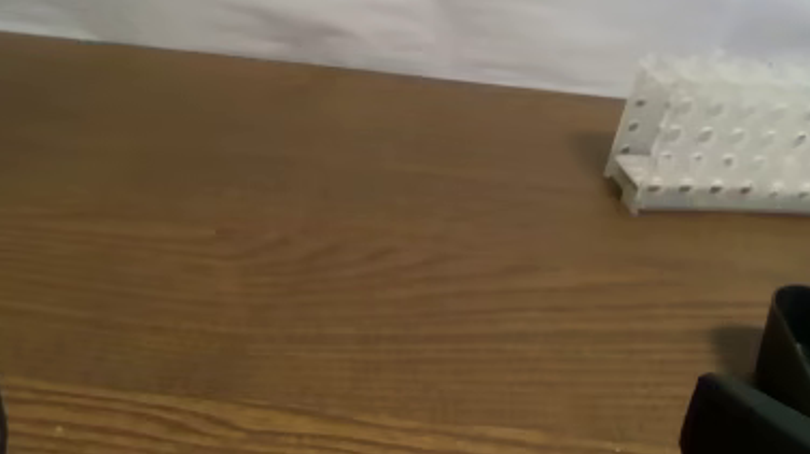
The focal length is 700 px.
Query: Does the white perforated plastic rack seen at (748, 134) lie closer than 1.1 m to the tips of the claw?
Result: Yes
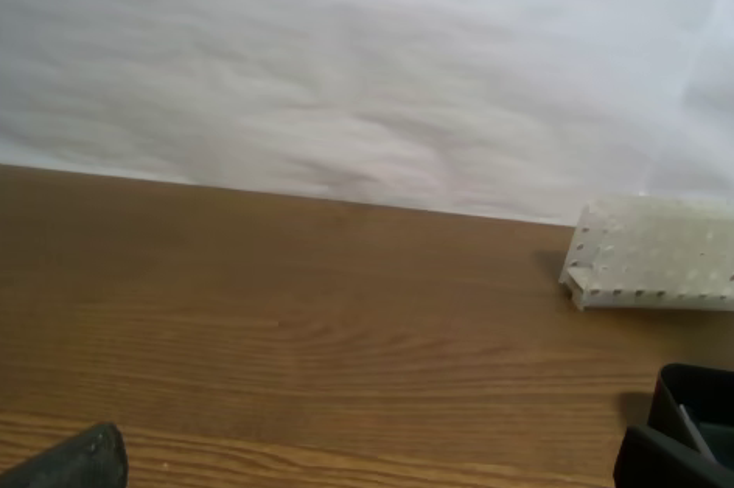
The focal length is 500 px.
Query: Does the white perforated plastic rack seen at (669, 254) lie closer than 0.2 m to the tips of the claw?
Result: No
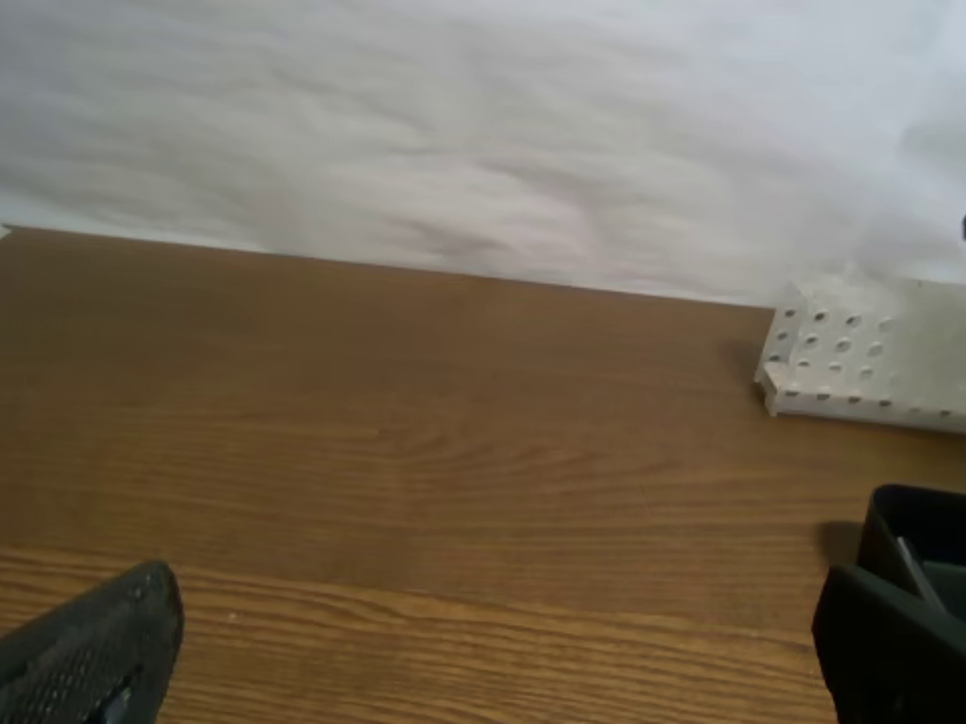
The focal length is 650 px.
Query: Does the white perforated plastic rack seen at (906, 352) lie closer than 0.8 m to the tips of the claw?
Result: Yes
